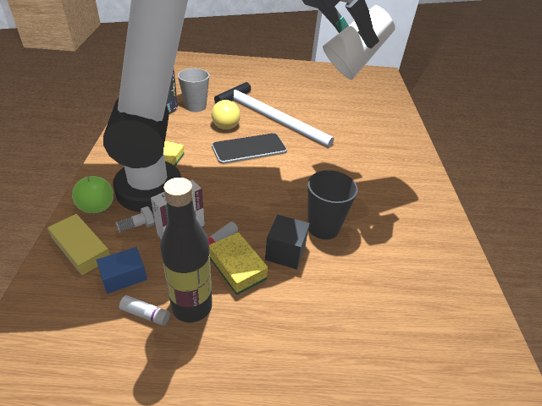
Prompt: How far apart are the cube at [286, 241] and the phone at [248, 148] in real space, point to point?
Options: 68.3 centimeters | 32.2 centimeters | 15.2 centimeters
Response: 32.2 centimeters

Prompt: Checking: how far is the ball at [225, 114] from the sponge at [238, 263]?
Options: 88.5 centimeters | 18.9 centimeters | 40.9 centimeters | 191.8 centimeters
Response: 40.9 centimeters

Prompt: What depth does the camera see the spot at [268, 255] at?
Options: 34.8 centimeters | 66.4 centimeters
Response: 66.4 centimeters

Prompt: When you look at this picture and think about how far things are from the camera, which would you say is nearer, the phone at [248, 148] or the cube at [286, 241]?
Options: the phone | the cube
Response: the cube

Prompt: is the sponge at [238, 263] further away than 30 centimeters from cam
Options: Yes | No
Response: Yes

Prompt: For this image, is the camera closer to the spot at [207, 346] or not, when compared with the ball at [225, 114]?
Options: Yes | No
Response: Yes

Prompt: how about the spot at [441, 309], is it farther than 130 centimeters from the camera
Options: No | Yes
Response: No

